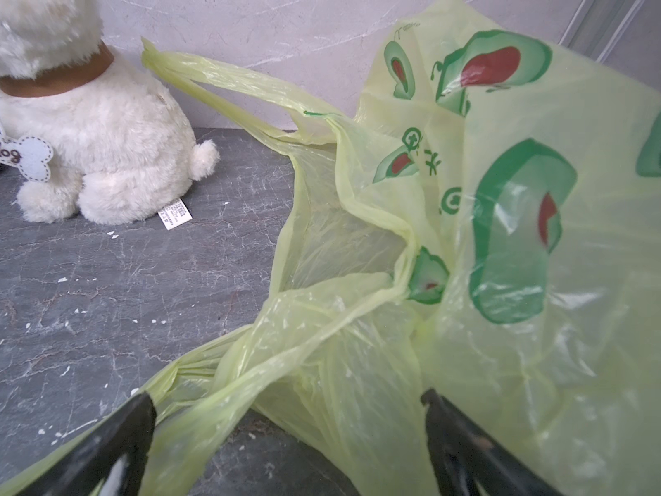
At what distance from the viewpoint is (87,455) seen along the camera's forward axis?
0.06 metres

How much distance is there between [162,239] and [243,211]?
3.06 inches

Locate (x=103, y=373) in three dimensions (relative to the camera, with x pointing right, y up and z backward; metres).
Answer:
(-0.144, -0.074, -0.157)

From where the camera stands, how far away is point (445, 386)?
124mm

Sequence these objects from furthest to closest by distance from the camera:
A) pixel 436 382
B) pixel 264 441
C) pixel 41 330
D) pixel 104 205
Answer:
1. pixel 104 205
2. pixel 41 330
3. pixel 264 441
4. pixel 436 382

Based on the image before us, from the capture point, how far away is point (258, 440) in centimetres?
14.8

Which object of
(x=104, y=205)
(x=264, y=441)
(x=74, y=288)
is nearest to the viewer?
(x=264, y=441)

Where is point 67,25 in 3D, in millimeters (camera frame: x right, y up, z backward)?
(-147, 117, -136)

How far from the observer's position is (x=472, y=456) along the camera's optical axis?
7.5 cm

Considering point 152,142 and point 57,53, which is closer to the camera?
point 57,53

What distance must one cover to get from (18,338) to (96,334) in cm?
5.2

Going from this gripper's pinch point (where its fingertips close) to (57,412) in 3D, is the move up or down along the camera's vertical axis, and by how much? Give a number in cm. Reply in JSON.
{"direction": "down", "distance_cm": 3.9}

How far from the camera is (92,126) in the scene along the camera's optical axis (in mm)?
182

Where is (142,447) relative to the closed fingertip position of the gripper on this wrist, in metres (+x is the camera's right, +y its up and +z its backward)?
(-0.047, -0.008, 0.014)

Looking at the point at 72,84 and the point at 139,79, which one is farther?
the point at 139,79

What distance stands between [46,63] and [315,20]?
0.28 m

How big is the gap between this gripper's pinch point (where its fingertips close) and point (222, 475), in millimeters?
83

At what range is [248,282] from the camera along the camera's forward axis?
8.42 inches

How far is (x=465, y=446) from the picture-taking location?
7.8cm

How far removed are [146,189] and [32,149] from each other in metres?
0.08

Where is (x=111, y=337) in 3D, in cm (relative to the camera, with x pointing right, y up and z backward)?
(-15.0, -5.8, -17.2)

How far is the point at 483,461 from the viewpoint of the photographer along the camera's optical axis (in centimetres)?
7.1

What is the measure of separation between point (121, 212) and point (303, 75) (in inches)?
10.99

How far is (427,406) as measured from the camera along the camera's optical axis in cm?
9.6

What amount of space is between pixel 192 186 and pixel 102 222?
90mm

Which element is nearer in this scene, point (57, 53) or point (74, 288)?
point (57, 53)

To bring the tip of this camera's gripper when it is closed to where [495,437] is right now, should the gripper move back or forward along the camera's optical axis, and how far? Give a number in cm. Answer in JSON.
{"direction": "forward", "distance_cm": 2.1}
